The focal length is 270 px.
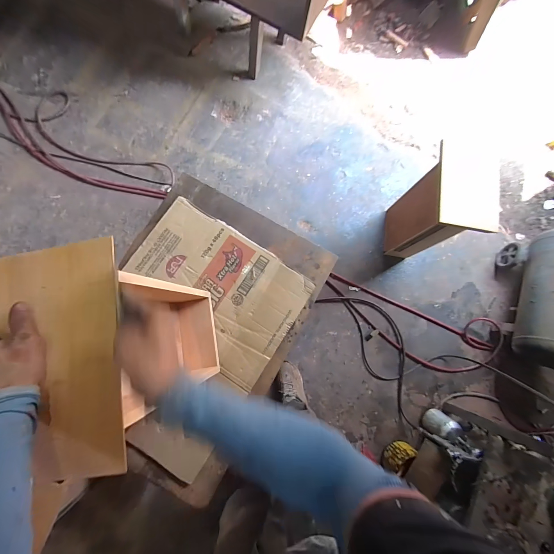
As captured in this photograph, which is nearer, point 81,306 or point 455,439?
point 81,306

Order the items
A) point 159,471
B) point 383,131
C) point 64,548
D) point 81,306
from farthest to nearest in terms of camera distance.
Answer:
point 383,131, point 64,548, point 159,471, point 81,306

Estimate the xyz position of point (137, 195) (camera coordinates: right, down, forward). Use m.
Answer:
(-0.735, -0.432, 1.441)

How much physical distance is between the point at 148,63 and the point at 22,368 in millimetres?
1900

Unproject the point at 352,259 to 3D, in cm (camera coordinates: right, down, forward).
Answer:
(40.4, -9.3, 146.9)

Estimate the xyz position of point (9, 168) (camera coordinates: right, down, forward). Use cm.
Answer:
(-144.7, -58.5, 148.0)

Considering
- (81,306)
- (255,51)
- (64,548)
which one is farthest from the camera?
(255,51)

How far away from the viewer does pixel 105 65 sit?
1.586m

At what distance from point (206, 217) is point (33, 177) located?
122.6 cm

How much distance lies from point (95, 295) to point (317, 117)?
1.650m

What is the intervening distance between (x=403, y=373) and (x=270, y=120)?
1.553 metres

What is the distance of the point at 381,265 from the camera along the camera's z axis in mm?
1440

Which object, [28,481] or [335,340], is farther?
[335,340]

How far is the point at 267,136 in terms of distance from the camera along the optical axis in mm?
1572

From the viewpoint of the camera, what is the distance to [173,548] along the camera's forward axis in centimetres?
118.0

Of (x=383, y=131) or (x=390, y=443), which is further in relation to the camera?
(x=383, y=131)

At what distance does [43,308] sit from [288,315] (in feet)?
2.102

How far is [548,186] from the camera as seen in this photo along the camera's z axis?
1.733 metres

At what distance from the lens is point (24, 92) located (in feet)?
5.247

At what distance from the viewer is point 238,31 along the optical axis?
1725 mm

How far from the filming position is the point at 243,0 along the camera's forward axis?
1296mm

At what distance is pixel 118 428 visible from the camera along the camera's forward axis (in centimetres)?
35.5

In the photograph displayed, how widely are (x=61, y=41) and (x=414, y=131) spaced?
7.347 ft
